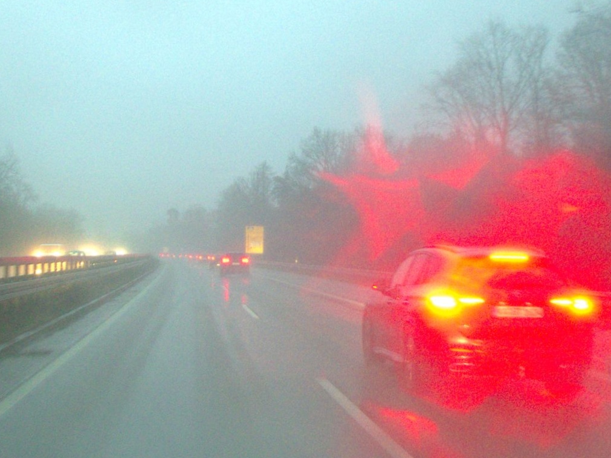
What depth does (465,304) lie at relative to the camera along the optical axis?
9161 mm

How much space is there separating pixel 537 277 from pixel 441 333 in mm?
1000

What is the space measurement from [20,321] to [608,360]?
12278 millimetres

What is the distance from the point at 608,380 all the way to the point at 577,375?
0.28 meters

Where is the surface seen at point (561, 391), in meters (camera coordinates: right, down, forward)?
(2.31, 1.41, 9.09)

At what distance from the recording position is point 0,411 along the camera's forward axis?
361 inches

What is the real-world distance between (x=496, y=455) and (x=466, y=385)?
2.30 feet

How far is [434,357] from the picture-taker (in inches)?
358

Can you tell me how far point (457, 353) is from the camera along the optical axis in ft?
30.1

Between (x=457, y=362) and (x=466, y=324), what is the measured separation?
1.13 ft

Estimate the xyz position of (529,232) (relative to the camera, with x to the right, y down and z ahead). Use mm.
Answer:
(2061, 38, 9255)

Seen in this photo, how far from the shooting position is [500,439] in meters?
8.83

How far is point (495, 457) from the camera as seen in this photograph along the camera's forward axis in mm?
7833

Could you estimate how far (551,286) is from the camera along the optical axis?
9.20 m

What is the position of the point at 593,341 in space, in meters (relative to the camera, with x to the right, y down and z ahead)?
(2.64, 0.99, 9.23)

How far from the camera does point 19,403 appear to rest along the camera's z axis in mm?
9793

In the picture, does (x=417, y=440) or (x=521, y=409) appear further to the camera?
(x=521, y=409)

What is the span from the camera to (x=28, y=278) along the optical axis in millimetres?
23885

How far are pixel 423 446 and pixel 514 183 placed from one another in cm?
272

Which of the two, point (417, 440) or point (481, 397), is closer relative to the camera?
point (417, 440)
